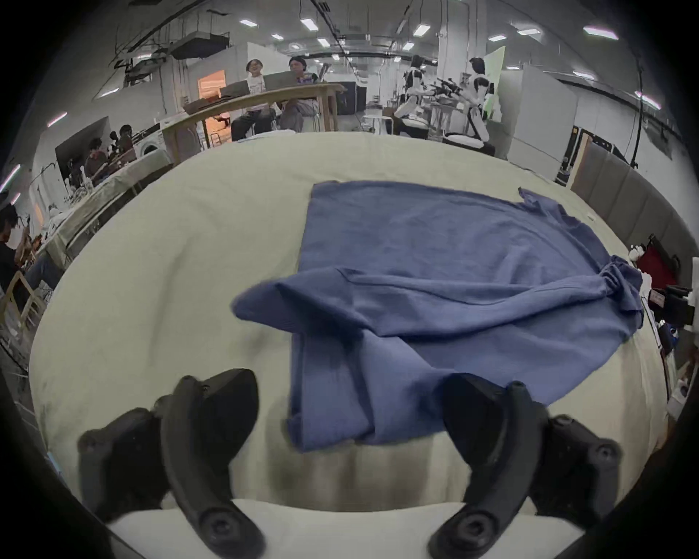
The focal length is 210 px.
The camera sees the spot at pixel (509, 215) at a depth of 10.6in.
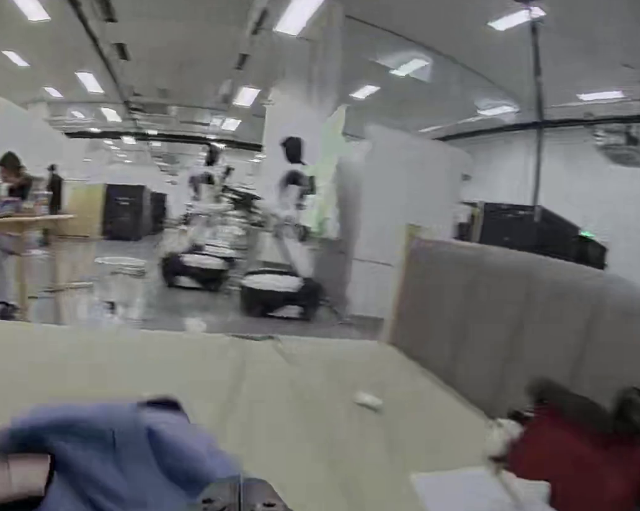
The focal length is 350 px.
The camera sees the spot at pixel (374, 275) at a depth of 123.8in.
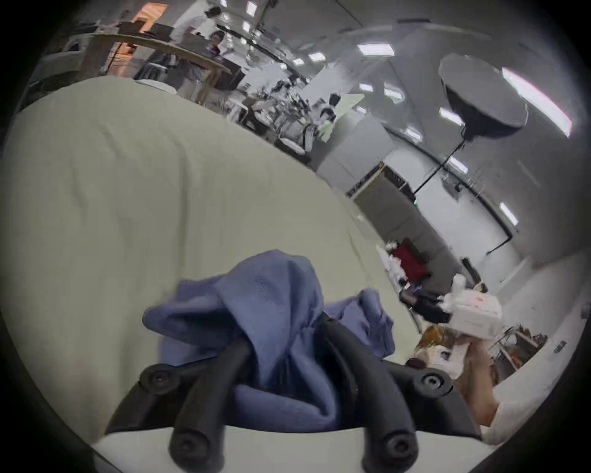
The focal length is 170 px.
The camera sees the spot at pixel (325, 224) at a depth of 22.3in.
